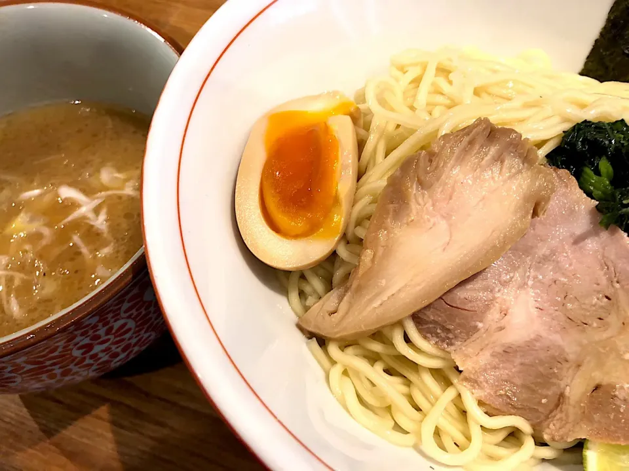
The estimated depth of the sliced chashu pork at (436, 227) from the camera is 8.8 in.
The estimated depth of the orange egg yolk at (301, 174) from the camera is 9.2 in.
The estimated depth of the spot at (369, 61) from the camera is 10.9 in.
The estimated depth of the halved soft-boiled egg at (299, 181) from the camera is 9.2 in.
